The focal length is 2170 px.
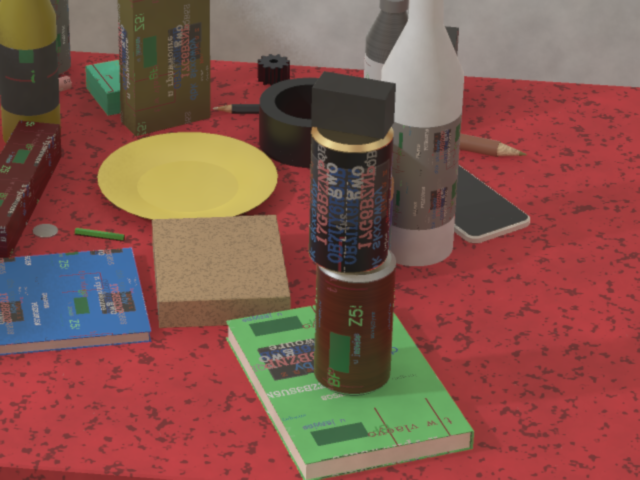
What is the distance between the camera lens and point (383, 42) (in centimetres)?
219.0

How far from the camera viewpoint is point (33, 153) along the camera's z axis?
2.141 metres

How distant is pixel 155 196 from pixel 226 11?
58.5 cm

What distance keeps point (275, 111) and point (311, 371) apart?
0.418 metres

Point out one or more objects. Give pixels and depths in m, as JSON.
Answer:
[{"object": "gear", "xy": [273, 69], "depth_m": 2.345}, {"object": "coin", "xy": [45, 231], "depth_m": 2.087}]

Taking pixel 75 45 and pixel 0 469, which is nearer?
pixel 0 469

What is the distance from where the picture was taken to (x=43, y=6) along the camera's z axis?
7.079ft

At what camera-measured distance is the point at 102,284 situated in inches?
78.47

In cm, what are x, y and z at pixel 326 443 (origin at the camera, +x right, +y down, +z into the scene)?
(0.5, 16.8, 178.4)

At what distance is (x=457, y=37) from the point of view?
2316 millimetres

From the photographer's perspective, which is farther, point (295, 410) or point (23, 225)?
point (23, 225)

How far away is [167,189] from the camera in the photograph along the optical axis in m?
2.156

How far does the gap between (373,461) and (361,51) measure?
0.993m

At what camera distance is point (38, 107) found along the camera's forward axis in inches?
86.67

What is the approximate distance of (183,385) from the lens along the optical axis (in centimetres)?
188.1

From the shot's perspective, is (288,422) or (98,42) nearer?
(288,422)

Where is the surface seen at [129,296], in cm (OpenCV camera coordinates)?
(-17.4, 5.2, 197.7)

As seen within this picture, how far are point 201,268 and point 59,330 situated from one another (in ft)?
0.483
